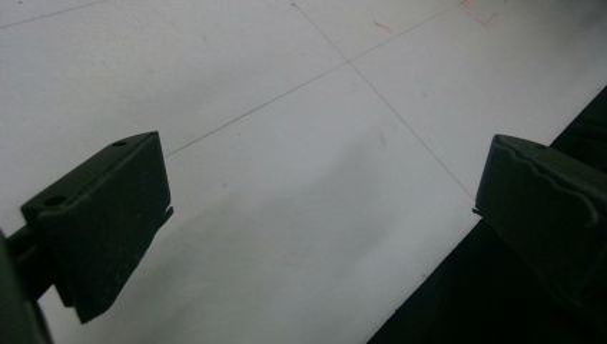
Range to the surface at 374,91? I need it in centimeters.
17.3 cm
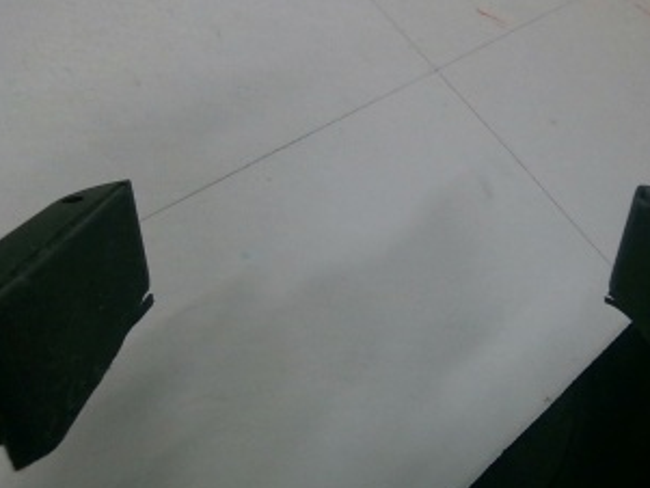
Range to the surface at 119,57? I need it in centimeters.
15.4 cm
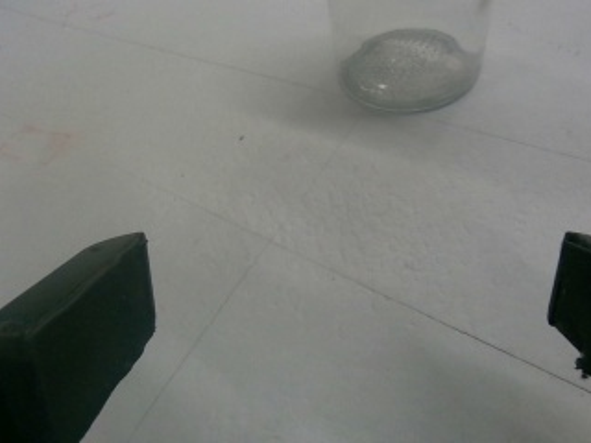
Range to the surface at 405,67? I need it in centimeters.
18.9 cm
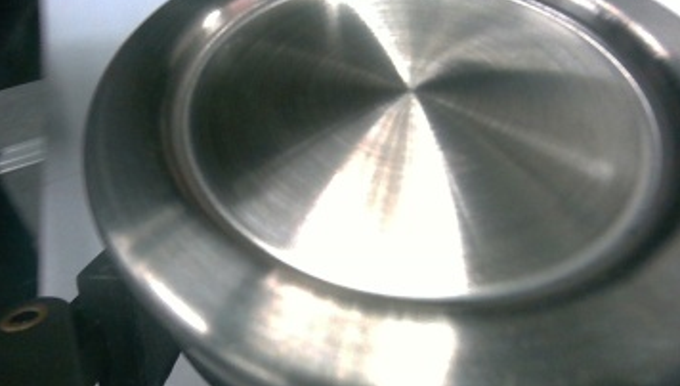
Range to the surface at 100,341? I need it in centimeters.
7.1 cm
